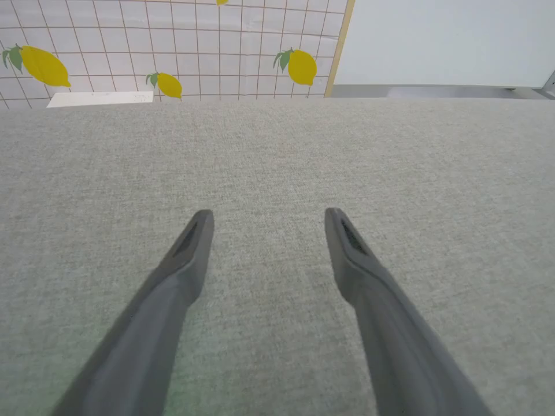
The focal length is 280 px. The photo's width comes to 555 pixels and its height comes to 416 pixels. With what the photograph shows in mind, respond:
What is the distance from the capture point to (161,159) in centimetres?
15.4

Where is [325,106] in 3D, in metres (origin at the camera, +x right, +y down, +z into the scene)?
(0.040, -0.084, 0.232)

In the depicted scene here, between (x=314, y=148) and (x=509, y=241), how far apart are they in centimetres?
11.2

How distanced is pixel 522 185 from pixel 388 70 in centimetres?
97.2

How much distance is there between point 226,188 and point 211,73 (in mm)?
624

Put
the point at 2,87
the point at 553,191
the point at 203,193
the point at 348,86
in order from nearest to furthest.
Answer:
the point at 203,193 → the point at 553,191 → the point at 2,87 → the point at 348,86

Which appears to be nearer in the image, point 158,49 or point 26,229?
point 26,229

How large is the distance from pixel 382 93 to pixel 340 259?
113.3 cm

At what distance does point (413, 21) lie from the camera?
886 mm

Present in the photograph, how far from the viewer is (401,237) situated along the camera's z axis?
0.437 feet

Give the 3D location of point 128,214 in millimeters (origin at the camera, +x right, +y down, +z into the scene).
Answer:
(-67, 3, 121)

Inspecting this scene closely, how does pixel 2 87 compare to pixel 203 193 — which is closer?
pixel 203 193

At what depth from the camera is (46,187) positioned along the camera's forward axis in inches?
4.99

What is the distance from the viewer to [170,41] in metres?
0.586

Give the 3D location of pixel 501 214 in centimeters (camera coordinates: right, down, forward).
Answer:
(11.9, 0.3, 15.4)

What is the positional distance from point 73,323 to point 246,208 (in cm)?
7.9

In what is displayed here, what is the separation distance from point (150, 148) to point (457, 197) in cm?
17.7

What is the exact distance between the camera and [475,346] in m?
0.101

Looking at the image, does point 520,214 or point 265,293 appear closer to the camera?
point 265,293

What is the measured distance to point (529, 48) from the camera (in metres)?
1.092

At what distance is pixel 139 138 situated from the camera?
167mm

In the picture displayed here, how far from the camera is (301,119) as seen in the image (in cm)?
21.0

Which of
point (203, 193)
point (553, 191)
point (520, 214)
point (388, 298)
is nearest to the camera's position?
point (388, 298)
